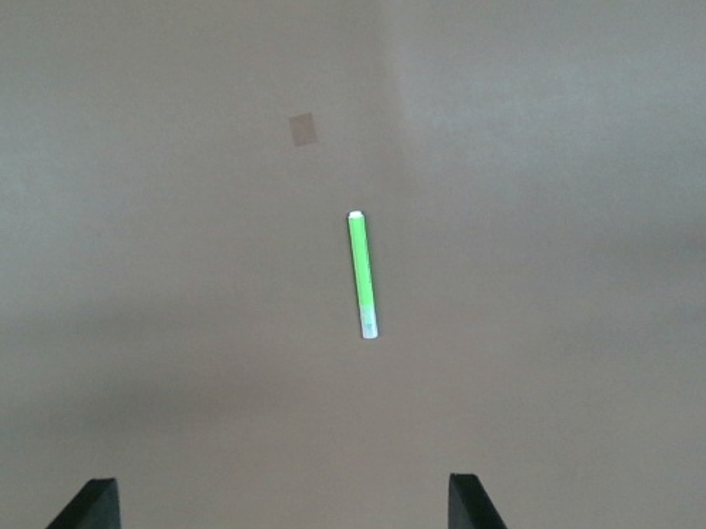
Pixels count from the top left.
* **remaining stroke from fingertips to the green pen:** 41.7 centimeters
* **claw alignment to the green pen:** 5.0 centimeters right, then 2.7 centimeters up
